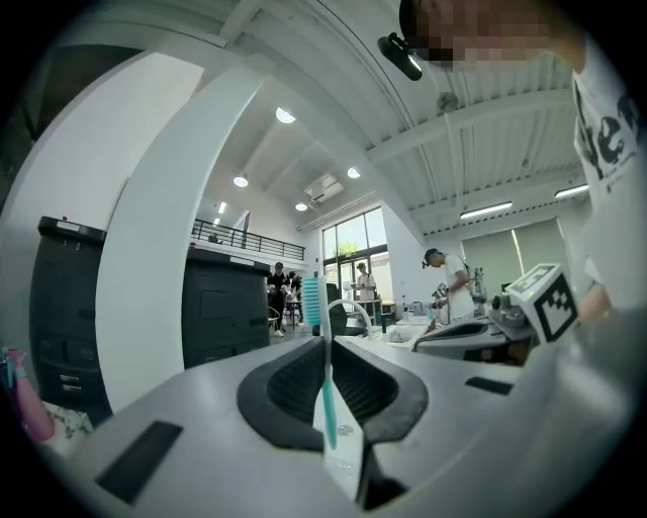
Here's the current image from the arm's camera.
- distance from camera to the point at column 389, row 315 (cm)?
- Approximately 486.0 centimeters.
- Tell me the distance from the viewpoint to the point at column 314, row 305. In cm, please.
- It's roughly 10.0 centimeters from the lens.
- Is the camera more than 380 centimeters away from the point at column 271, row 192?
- Yes
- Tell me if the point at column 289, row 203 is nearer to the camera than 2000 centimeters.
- Yes
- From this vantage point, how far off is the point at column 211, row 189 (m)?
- The depth is 4.896 meters.
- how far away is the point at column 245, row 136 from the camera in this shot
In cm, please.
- I'd say 396.8 centimeters.
